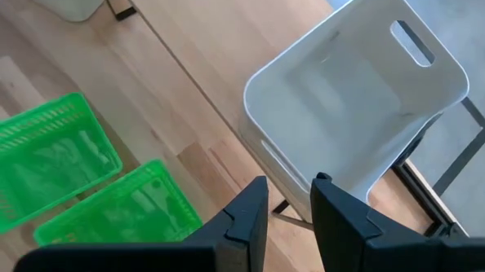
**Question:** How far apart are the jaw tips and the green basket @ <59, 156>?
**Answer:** 376 millimetres

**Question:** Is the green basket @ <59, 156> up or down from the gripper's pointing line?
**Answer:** down

